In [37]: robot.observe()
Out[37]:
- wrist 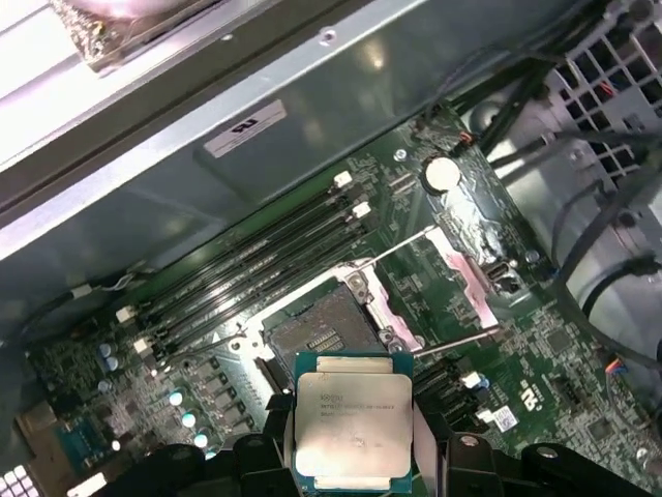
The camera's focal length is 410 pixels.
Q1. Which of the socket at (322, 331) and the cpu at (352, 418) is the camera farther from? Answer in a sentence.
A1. The socket is the farther one.

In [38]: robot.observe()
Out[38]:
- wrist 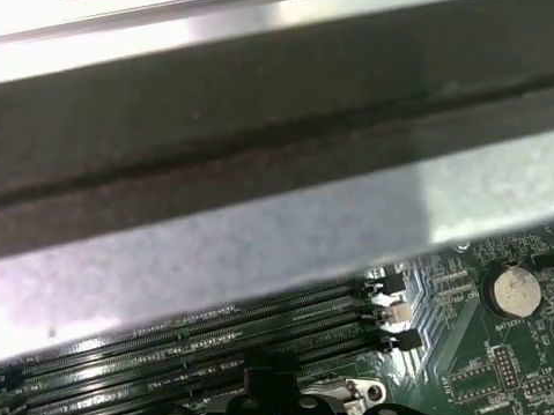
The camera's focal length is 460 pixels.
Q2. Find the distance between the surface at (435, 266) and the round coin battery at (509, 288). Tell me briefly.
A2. Best guess: 0.029 meters.

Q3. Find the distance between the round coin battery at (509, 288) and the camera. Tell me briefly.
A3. Estimated at 0.190 meters.

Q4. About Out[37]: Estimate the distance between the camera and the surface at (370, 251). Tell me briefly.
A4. Estimated at 0.251 meters.

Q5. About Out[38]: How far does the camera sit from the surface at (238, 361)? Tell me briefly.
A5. Maybe 0.174 meters.

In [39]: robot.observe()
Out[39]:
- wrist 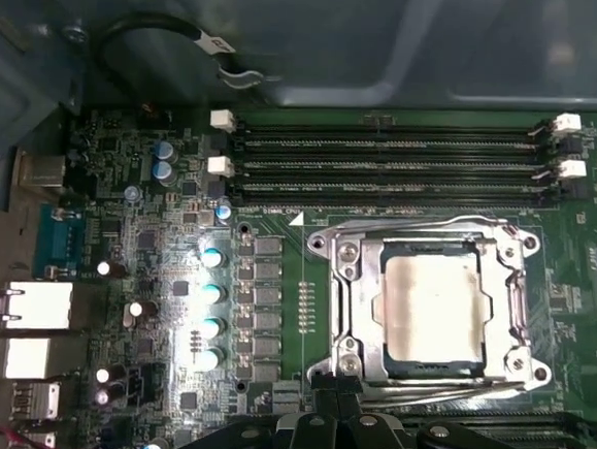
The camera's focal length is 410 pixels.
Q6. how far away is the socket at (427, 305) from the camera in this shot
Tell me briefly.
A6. 0.167 meters or so.

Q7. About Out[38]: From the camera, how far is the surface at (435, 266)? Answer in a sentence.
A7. I'd estimate 0.193 meters.

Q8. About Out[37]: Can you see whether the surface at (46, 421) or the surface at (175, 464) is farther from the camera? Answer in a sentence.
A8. The surface at (46, 421) is further.

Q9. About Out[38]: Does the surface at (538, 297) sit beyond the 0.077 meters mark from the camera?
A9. Yes

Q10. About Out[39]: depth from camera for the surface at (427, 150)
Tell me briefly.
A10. 0.185 meters from the camera.

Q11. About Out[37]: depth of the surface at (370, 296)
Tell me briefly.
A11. Maybe 0.244 meters.

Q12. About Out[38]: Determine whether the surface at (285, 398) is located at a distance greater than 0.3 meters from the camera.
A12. No

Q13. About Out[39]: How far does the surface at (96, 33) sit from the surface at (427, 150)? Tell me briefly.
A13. About 0.138 meters.

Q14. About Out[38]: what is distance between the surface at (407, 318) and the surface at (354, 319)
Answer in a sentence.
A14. I'd say 0.021 meters.

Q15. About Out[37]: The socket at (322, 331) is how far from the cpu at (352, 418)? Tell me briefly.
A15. Estimated: 0.102 meters.

